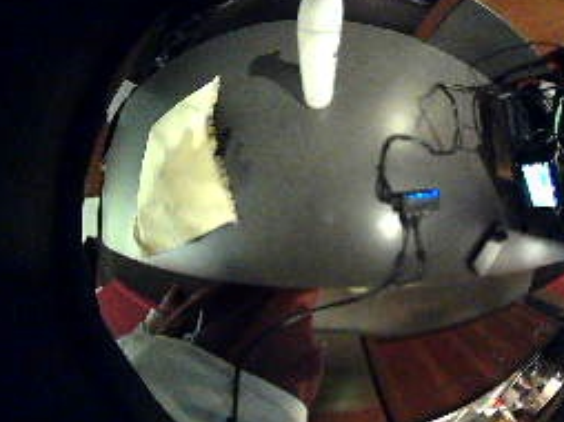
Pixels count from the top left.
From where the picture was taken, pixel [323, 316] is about 110.6 centimetres away.
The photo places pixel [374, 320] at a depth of 99.7 centimetres.
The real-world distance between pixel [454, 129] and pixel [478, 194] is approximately 16.9 centimetres.
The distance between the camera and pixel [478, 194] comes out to 23.6 centimetres.
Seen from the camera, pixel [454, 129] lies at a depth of 24.6 centimetres.
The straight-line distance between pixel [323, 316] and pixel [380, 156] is 116.7 centimetres.
